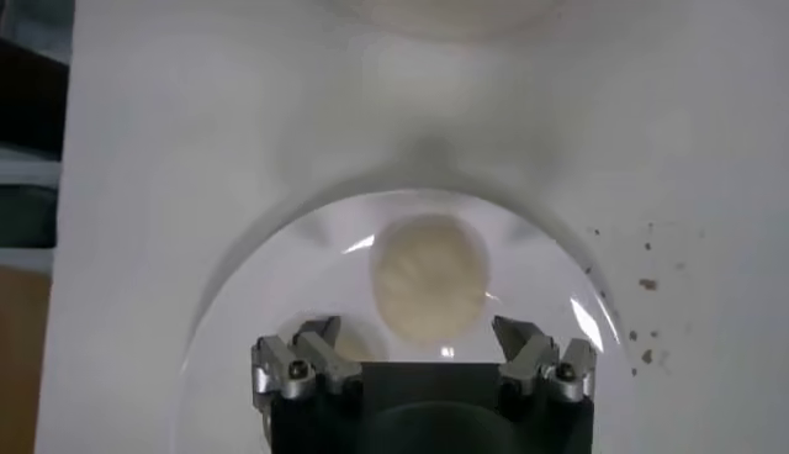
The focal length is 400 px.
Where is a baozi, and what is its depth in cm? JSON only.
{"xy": [430, 278], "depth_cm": 29.7}
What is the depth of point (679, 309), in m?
0.318
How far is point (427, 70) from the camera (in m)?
0.316
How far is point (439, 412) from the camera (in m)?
0.134
